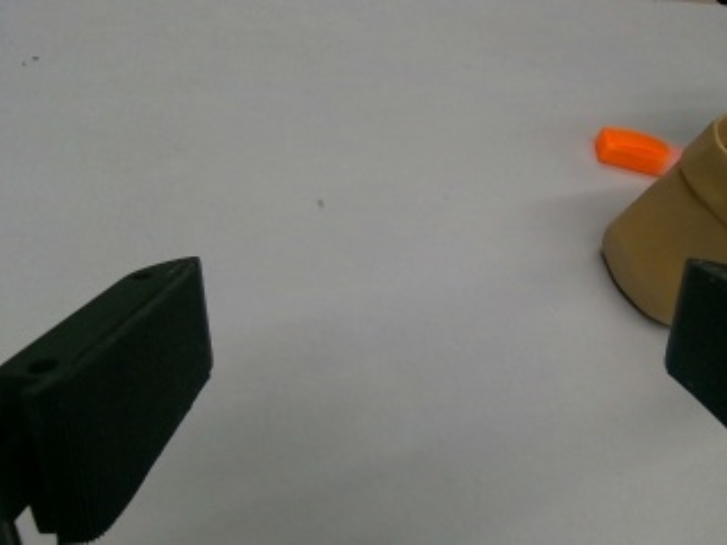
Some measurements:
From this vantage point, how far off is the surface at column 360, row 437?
It's roughly 17.3cm from the lens.
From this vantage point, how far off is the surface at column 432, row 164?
It's roughly 26.9cm from the lens.
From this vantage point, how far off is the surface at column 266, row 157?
It's roughly 25.1cm from the lens.
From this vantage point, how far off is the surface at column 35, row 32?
It's roughly 28.1cm from the lens.
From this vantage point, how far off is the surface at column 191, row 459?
It's roughly 16.1cm from the lens.
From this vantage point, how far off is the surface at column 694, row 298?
It's roughly 8.5cm from the lens.
